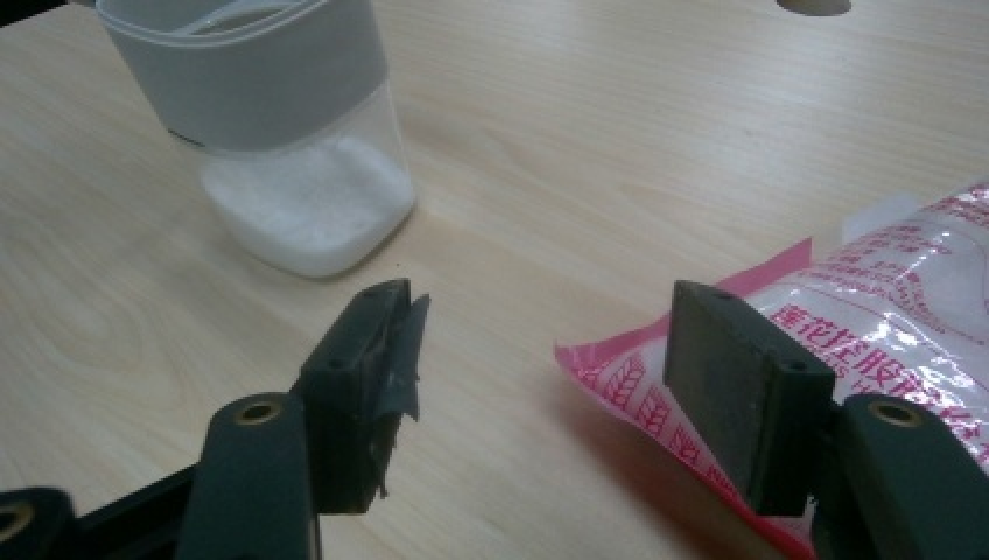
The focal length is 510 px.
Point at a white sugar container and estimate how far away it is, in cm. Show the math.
Pixel: (290, 141)
Opposite edges: (200, 146), (379, 32)
Size in pixels = sqrt((379 - 200)^2 + (146 - 32)^2) = 212 px
Actual size: about 7.2 cm
Depth = focal length * actual size / size in pixels = 510 * 7.2 / 212 = 17.3 cm
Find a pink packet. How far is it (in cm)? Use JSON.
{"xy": [887, 316], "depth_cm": 12.4}
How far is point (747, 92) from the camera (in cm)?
29.8
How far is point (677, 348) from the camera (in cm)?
9.7
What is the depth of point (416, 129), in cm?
29.5
